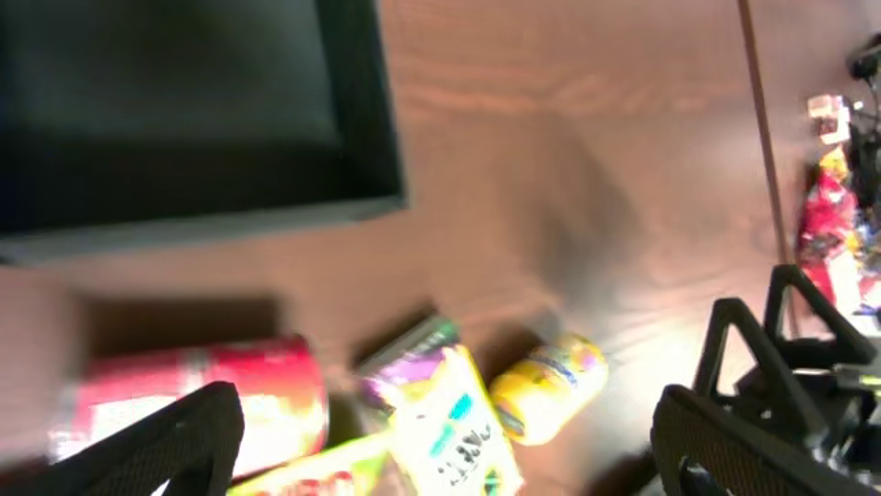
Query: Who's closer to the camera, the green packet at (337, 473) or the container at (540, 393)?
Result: The green packet.
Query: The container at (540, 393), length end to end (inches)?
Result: 4.0 in.
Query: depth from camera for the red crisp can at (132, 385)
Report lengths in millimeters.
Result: 192 mm.
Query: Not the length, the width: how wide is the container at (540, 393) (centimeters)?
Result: 5.8 cm.
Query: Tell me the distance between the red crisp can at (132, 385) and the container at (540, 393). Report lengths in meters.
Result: 0.261 m.
